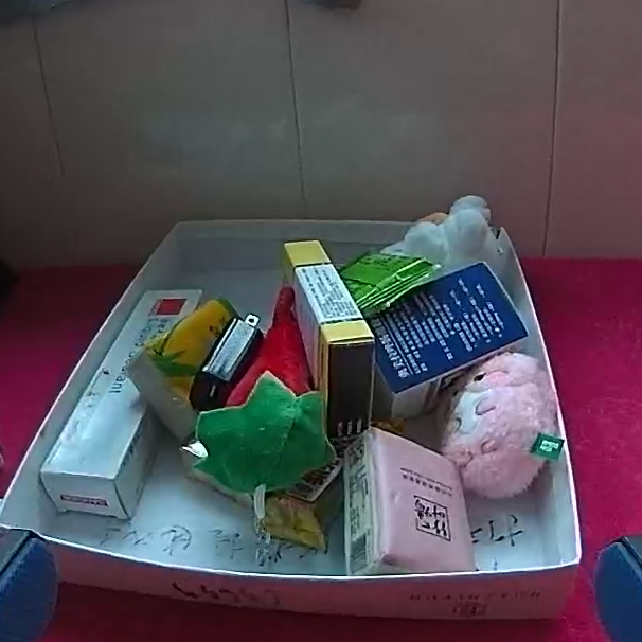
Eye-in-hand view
Query: What's the grasp width for the pink plush?
Result: 5.5 cm
Query: What distance separates the green packet near (376,281) from the white tray near (188,544)?
Result: 16.2 cm
